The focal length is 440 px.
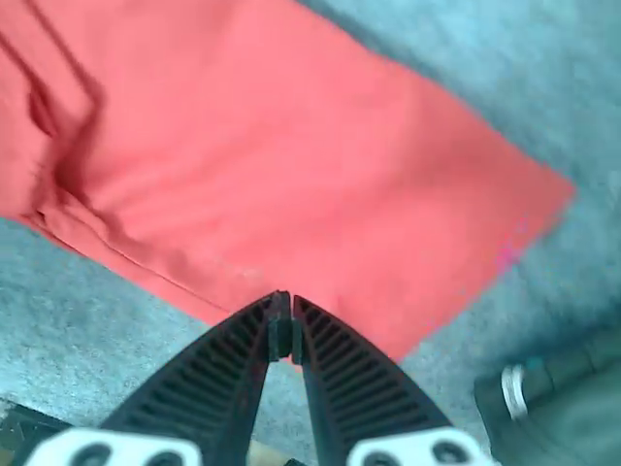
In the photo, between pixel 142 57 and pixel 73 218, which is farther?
pixel 73 218

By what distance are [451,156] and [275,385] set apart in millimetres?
161

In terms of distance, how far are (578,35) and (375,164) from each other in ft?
0.31

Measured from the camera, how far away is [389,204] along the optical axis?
20.4 centimetres

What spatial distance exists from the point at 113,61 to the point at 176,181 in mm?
54

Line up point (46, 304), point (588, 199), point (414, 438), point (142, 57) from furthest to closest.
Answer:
point (46, 304), point (588, 199), point (142, 57), point (414, 438)

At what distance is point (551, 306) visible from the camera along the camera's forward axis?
22.8 centimetres

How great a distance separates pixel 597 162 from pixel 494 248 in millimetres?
57

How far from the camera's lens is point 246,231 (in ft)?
0.69

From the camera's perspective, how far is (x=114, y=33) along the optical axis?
173mm

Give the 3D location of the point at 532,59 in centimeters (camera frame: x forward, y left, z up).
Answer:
(17.6, -8.5, 7.0)

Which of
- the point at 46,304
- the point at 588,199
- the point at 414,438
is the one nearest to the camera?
the point at 414,438

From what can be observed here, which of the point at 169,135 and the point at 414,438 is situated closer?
the point at 414,438

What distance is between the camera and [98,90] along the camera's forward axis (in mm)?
183

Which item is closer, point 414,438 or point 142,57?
point 414,438

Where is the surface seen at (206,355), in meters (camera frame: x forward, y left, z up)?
(0.101, 0.026, -0.028)

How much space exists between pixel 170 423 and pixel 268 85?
5.48 inches

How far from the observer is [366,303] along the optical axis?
22.9 cm

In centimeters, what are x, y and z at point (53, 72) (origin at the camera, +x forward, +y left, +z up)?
(18.0, 10.9, 6.6)

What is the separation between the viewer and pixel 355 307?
23.0 centimetres

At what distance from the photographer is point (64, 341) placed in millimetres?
242

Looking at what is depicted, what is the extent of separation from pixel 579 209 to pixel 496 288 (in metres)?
0.05

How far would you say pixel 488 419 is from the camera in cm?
23.0
